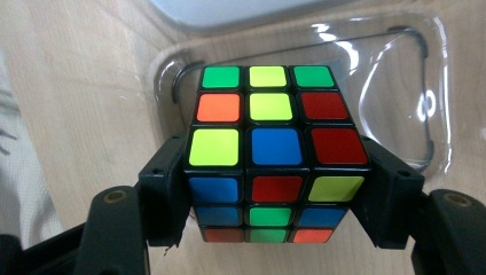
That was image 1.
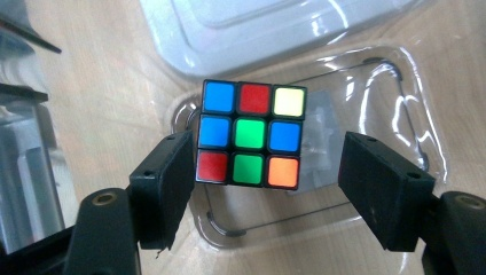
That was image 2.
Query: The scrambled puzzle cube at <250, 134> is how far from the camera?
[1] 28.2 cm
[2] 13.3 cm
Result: 2
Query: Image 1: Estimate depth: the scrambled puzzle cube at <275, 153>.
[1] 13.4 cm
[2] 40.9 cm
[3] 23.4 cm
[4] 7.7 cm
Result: 4
